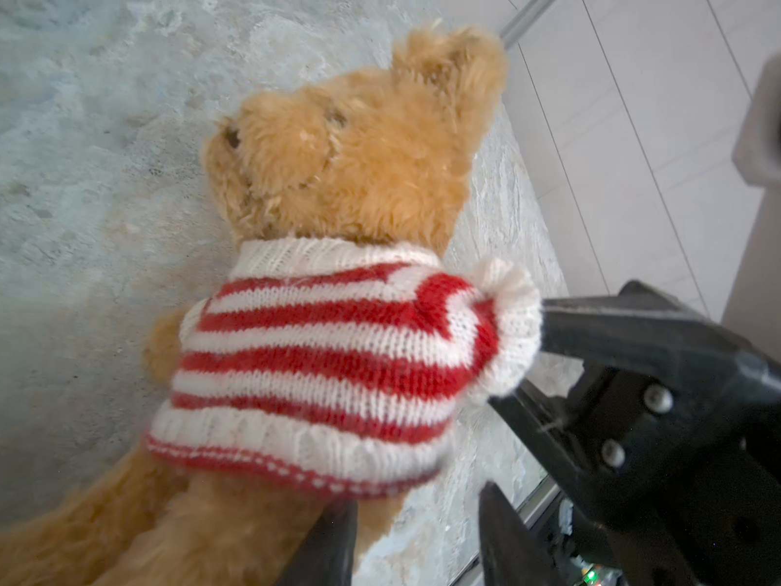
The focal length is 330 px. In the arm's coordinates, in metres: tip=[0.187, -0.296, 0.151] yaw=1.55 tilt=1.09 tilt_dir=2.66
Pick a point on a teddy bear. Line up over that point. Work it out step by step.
Teddy bear: pixel (360, 152)
Where the gripper would land: (252, 492)
Error right in the picture ≈ -0.031 m (measured parallel to the ground, though from here the point appears right of the landing spot)
Error up in the picture ≈ 0.100 m
Picture right, in the arm's axes = (cos(yaw), sin(yaw)) = (cos(1.55), sin(1.55)) = (0.021, 1.000)
Picture up, in the arm's axes = (-sin(yaw), cos(yaw)) = (-1.000, 0.021)
Move = error right × picture right + error up × picture up = -0.031 × (0.021, 1.000) + 0.100 × (-1.000, 0.021) = (-0.101, -0.029) m
New position = tip + move = (0.187, -0.296) + (-0.101, -0.029) = (0.086, -0.325) m
Length of the move = √((-0.101)² + (-0.029)²) = 0.105 m
Lined up to begin with (within 0.02 m)? 0.105 ≥ 0.02, so no
